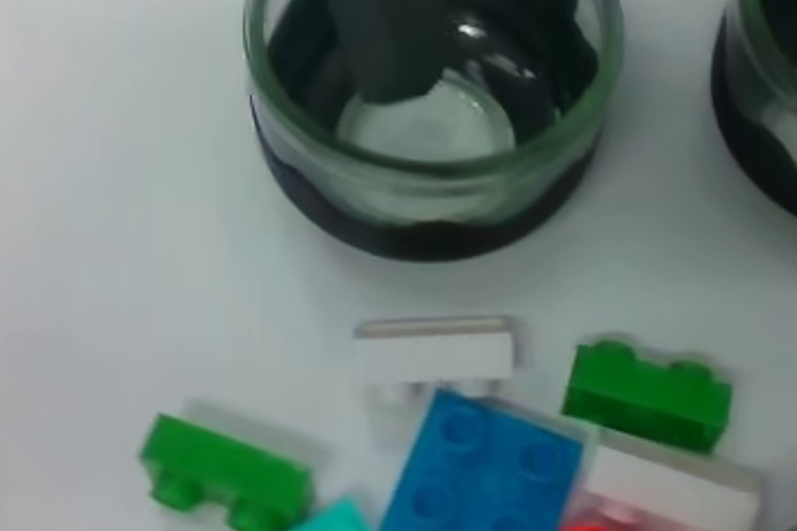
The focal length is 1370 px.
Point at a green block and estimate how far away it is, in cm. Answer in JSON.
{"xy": [198, 464], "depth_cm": 25.6}
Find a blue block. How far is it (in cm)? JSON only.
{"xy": [480, 498], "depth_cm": 25.8}
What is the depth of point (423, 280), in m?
0.293
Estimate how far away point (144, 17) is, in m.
0.325
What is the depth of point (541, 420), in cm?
27.7
